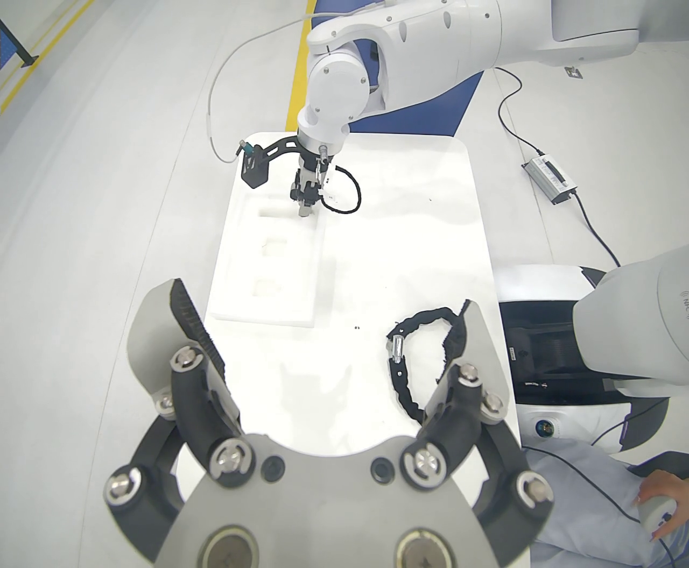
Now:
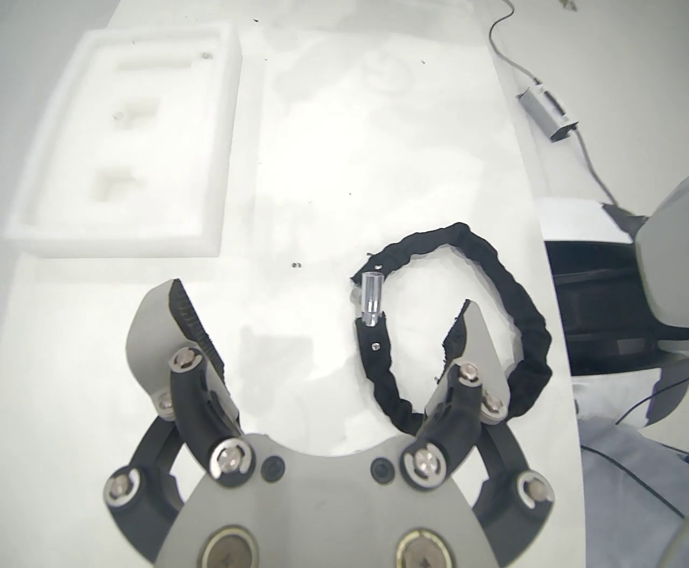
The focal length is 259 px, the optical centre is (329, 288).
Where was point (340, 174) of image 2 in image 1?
[380, 276]
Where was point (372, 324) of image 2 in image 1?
[398, 361]
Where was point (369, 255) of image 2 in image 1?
[396, 323]
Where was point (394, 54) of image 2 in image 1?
[412, 196]
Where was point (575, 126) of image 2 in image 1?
[574, 190]
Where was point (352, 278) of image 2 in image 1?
[387, 336]
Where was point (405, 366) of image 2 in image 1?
[415, 385]
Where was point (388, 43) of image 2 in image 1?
[409, 188]
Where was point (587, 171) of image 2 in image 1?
[587, 229]
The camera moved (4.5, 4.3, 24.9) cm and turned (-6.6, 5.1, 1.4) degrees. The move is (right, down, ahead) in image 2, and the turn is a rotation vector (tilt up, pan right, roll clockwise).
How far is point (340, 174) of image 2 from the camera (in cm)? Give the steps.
Match in image 1: (380, 276)
Lens distortion: small
Without the rotation = (380, 276) rotated by (6.6, -5.1, -1.4) degrees = (356, 245)
Parallax in y = 245 − 174 = 71 px
Pixels from centre = 245 − 288 = -43 px
Depth = (focal length × move down − pixels from centre × move ahead) ÷ parallax = (259 × 4.3 − (-43) × 24.9) ÷ 71 = (1113.7 − (-1070.7)) ÷ 71 = 2184.4 ÷ 71 = 30.8 cm
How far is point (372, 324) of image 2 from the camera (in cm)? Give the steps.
Match in image 1: (398, 361)
Lens distortion: small
Without the rotation = (398, 361) rotated by (6.6, -5.1, -1.4) degrees = (374, 327)
Parallax in y = 327 − 324 = 3 px, too small to triangulate
Estimated depth ≈ 23.3 cm
